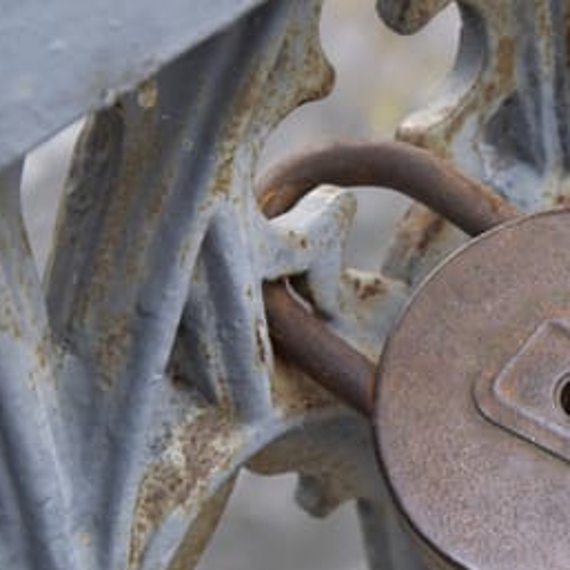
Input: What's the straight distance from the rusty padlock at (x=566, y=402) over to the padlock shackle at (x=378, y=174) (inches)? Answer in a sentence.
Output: The 3D distance between the rusty padlock at (x=566, y=402) and the padlock shackle at (x=378, y=174) comes to 2.1 inches.
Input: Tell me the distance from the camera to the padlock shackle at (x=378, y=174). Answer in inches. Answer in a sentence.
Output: Along the camera's viewing axis, the padlock shackle at (x=378, y=174) is 17.2 inches out.
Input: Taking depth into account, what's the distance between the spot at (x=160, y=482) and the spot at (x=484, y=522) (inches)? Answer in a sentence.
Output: A straight line from the spot at (x=160, y=482) to the spot at (x=484, y=522) would be 2.0 inches long.
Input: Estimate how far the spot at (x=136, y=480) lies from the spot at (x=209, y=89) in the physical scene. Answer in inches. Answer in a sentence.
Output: The actual distance between the spot at (x=209, y=89) and the spot at (x=136, y=480) is close to 2.4 inches.
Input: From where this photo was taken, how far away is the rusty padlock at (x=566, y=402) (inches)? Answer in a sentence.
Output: The distance between the camera and the rusty padlock at (x=566, y=402) comes out to 16.3 inches.
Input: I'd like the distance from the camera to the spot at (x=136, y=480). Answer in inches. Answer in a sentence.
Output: Measured from the camera, the spot at (x=136, y=480) is 15.9 inches away.
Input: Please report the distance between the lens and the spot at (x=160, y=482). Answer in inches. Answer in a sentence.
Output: The camera sees the spot at (x=160, y=482) at a depth of 16.2 inches.
